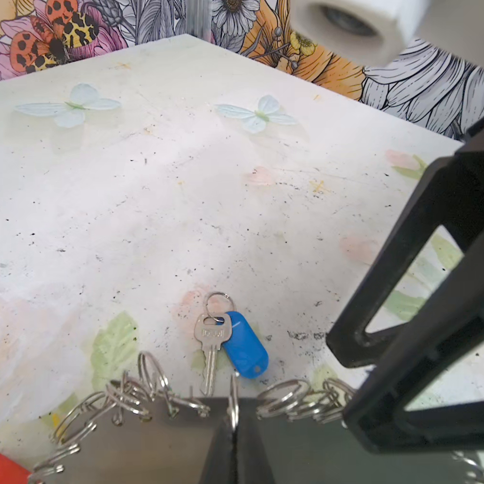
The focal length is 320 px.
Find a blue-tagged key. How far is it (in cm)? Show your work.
Pixel: (247, 352)
Opposite edges: (227, 354), (256, 335)
Apparent size = √((256 - 227)² + (354 - 335)²) = 35 px
Real size ≈ 2.2 cm
Distance = focal length · real size / apparent size = 320 · 2.2 / 35 = 20.1 cm
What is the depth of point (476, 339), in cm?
7.3
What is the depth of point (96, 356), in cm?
20.5
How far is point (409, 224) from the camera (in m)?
0.11
